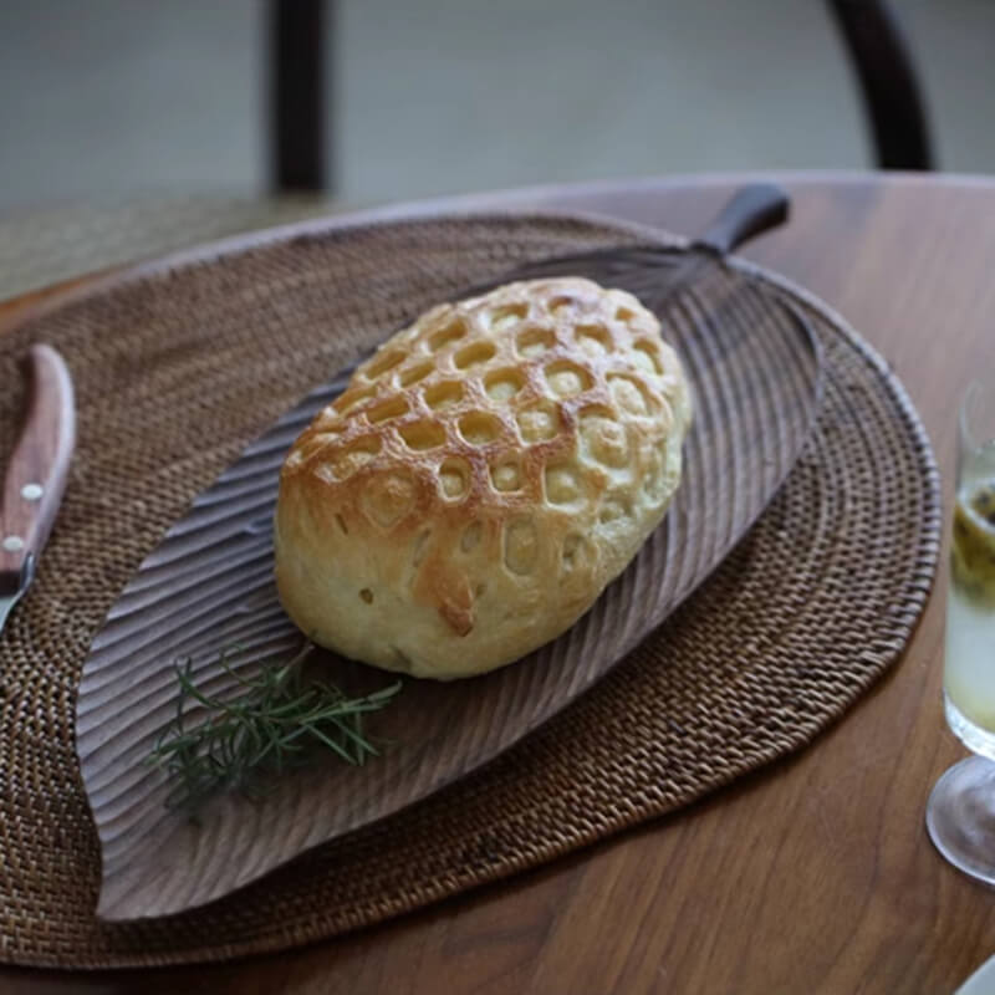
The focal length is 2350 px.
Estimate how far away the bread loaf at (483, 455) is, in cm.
87.4
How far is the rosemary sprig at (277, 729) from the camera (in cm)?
84.1
